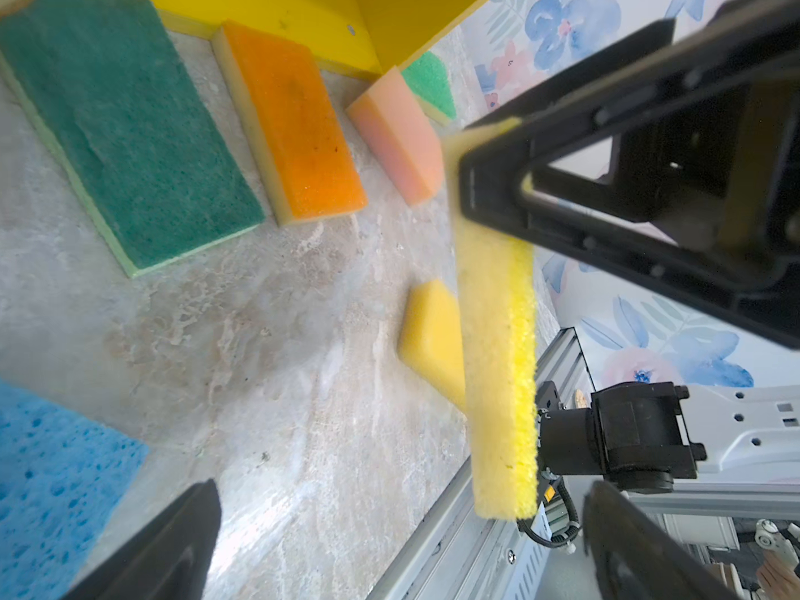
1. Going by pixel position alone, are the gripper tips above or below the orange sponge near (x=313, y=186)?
Below
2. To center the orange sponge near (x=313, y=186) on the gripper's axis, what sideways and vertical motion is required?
52 mm left; 31 mm up
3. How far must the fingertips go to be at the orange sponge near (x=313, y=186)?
193 mm
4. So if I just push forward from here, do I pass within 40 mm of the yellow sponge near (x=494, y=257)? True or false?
False
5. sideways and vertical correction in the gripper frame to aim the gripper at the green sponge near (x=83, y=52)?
130 mm left; 98 mm up
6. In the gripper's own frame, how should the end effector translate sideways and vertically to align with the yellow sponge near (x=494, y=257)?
28 mm right; 47 mm up
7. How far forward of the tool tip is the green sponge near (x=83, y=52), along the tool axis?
123 mm
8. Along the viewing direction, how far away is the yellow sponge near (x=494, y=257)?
106 mm
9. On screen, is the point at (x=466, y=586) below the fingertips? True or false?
True
